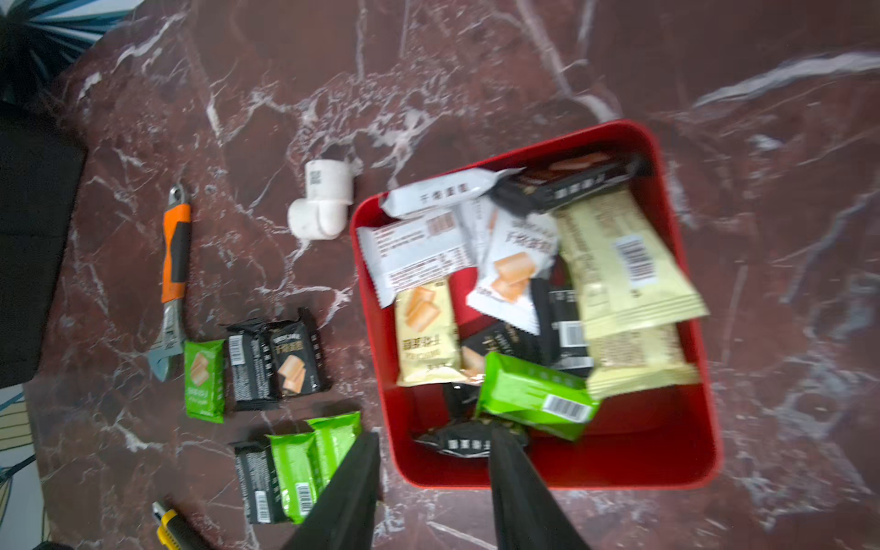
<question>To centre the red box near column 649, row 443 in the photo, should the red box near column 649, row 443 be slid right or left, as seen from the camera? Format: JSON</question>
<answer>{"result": "left"}</answer>
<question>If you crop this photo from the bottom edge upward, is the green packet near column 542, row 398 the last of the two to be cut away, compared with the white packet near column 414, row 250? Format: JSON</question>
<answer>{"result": "no"}</answer>
